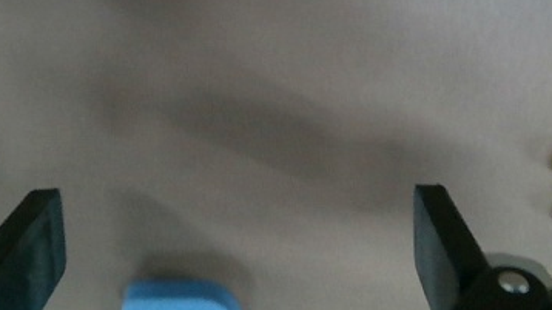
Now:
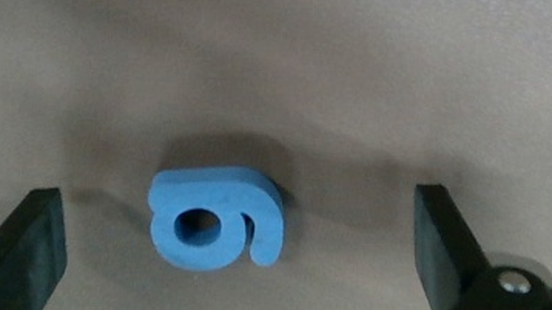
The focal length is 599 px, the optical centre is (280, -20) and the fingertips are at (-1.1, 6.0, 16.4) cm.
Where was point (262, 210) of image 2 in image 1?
out of view
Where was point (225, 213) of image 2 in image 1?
out of view
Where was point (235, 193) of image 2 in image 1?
[199, 309]
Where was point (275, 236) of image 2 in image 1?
out of view
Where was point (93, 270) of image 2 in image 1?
out of view
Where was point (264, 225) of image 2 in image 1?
out of view
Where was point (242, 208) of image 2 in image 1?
out of view
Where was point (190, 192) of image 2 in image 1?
[159, 306]
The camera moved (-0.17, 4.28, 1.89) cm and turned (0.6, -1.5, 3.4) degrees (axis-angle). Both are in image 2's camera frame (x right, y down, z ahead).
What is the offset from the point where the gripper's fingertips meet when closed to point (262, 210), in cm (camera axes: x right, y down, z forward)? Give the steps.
Same point in image 1: out of view, so can't triangulate
Depth: about 14.6 cm
Right of the camera = (x - centre x) * depth / focal length = (262 - 280) * 14.6 / 599 = -0.4 cm
Down from the camera = (y - centre y) * depth / focal length = (210 - (-20)) * 14.6 / 599 = 5.6 cm
From the fingertips = (right, down, depth) - fingertips = (-0.4, 5.6, 14.6) - (-1.1, 6.0, 16.4) = (0.7, -0.4, -1.8) cm
If I closed now, would that point be between the fingertips? yes
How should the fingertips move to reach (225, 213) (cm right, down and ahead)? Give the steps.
Same point in image 1: out of view, so can't triangulate
Depth: about 14.7 cm
Right of the camera = (x - centre x) * depth / focal length = (225 - 280) * 14.7 / 599 = -1.3 cm
Down from the camera = (y - centre y) * depth / focal length = (213 - (-20)) * 14.7 / 599 = 5.7 cm
From the fingertips = (right, down, depth) - fingertips = (-1.3, 5.7, 14.7) - (-1.1, 6.0, 16.4) = (-0.2, -0.3, -1.7) cm
If I closed now, would that point be between the fingertips? yes
